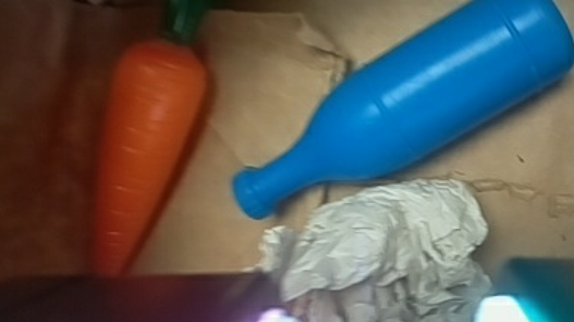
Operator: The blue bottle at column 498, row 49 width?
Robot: 1.3 inches.
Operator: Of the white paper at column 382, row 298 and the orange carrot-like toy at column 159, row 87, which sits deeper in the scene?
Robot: The orange carrot-like toy.
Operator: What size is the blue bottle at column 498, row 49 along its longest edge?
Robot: 4.3 inches.
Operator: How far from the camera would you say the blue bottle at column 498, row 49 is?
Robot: 5.4 inches.
